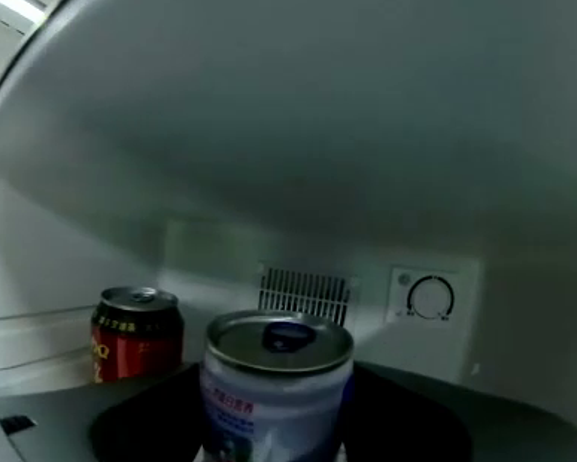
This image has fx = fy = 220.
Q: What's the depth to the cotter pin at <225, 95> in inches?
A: no cotter pin in this image
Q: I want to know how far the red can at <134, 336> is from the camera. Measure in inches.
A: 4.4 inches
